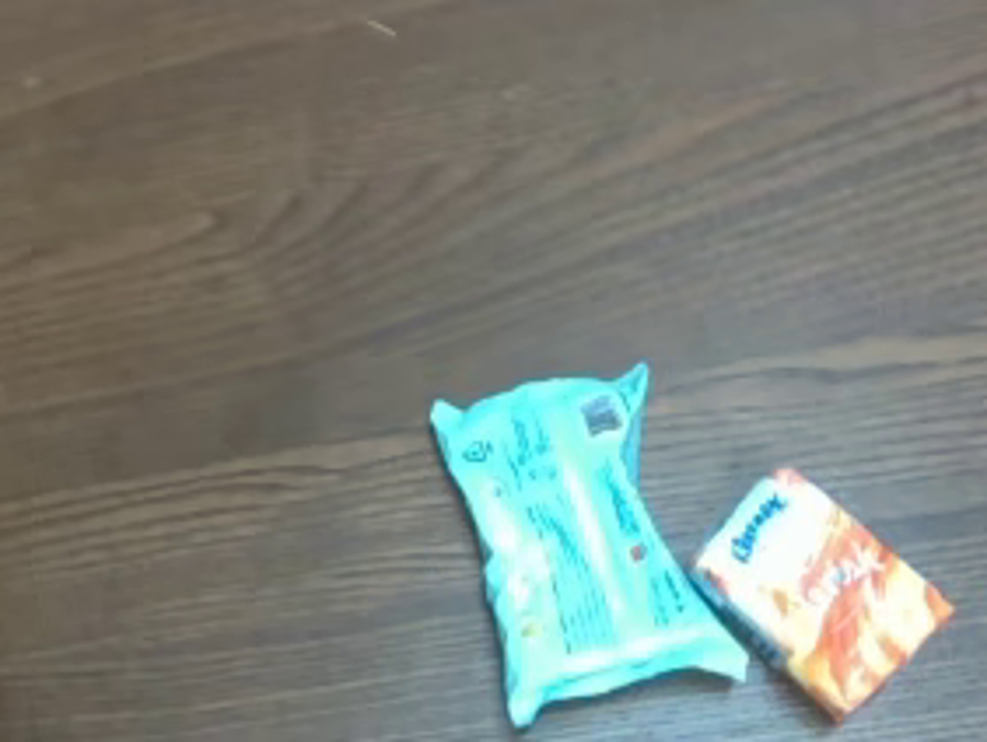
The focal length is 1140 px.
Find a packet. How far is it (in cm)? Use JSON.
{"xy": [603, 617], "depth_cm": 39.2}
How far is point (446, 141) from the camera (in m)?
0.502
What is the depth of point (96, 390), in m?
0.486
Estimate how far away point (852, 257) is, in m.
0.453
